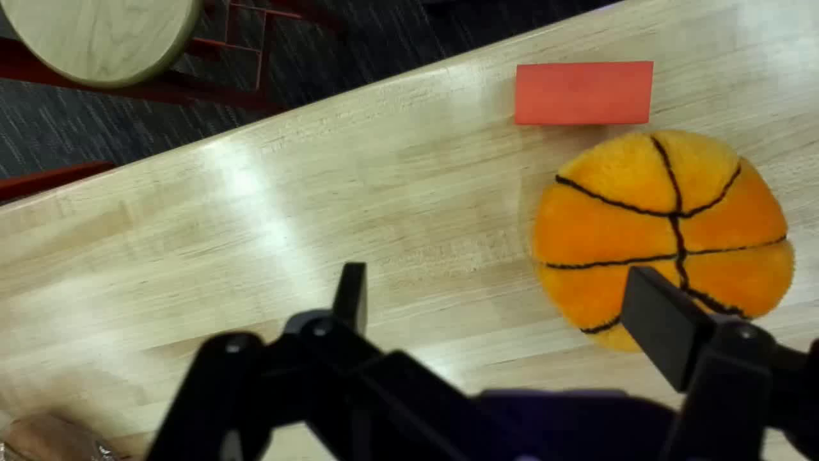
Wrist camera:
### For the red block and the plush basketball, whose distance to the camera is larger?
the red block

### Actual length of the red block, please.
80 millimeters

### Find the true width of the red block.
37 millimeters

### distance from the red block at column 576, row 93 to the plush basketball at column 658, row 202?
90 millimeters

